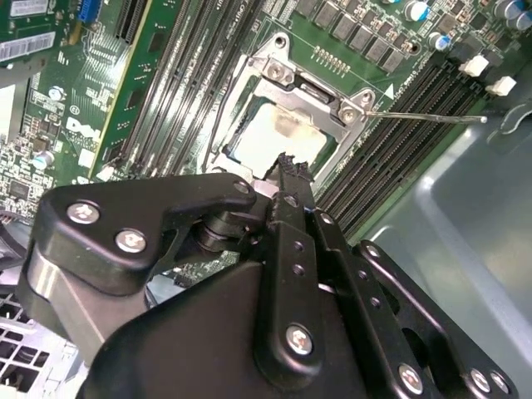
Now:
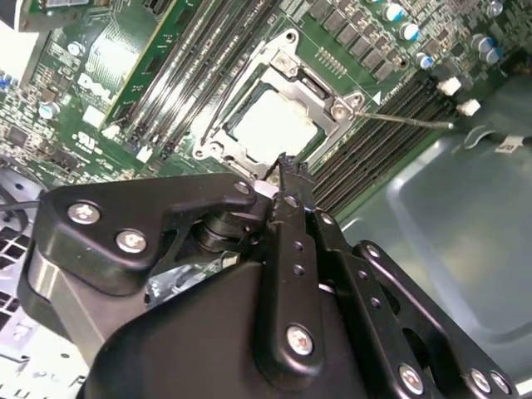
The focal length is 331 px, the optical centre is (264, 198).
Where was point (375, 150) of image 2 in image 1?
[396, 150]
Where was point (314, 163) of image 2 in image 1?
[329, 173]
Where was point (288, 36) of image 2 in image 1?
[278, 41]
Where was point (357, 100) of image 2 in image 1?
[367, 97]
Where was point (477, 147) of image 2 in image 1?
[518, 131]
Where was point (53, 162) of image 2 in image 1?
hidden
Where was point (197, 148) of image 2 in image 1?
hidden
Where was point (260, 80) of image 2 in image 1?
[254, 94]
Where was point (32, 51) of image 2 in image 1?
[13, 103]
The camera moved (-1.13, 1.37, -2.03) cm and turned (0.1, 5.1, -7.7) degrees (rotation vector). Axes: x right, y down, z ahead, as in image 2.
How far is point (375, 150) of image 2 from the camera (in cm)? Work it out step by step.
Same point in image 1: (396, 150)
Lens distortion: small
With the camera's turn undone = (396, 150) rotated by (-0.1, -5.1, 7.7) degrees = (368, 168)
Disparity in y = 168 - 150 = 18 px
Pixels from centre = 168 - 198 = -30 px
Depth = (focal length × move down - pixels from centre × move ahead) / disparity = (331 × 1.37 - (-30) × (-2.03)) / 18 = (453.47 - 60.9) / 18 = 392.57 / 18 = 21.8 cm
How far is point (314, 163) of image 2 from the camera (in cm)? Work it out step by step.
Same point in image 1: (329, 173)
Lens distortion: small
With the camera's turn undone = (329, 173) rotated by (-0.1, -5.1, 7.7) degrees = (302, 181)
Disparity in y = 181 - 163 = 18 px
Pixels from centre = 181 - 198 = -17 px
Depth = (focal length × move down - pixels from centre × move ahead) / disparity = (331 × 1.37 - (-17) × (-2.03)) / 18 = (453.47 - 34.51) / 18 = 418.96 / 18 = 23.3 cm
